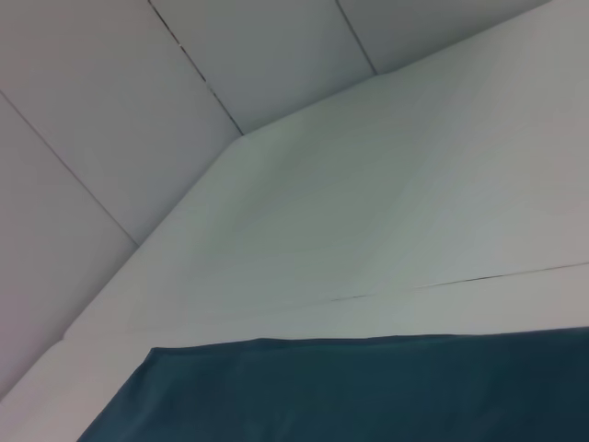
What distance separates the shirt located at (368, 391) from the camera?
40.5 cm
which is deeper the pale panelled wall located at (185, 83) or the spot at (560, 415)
the pale panelled wall located at (185, 83)
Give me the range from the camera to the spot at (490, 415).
33.3 cm
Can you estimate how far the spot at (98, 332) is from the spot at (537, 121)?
64.1 cm
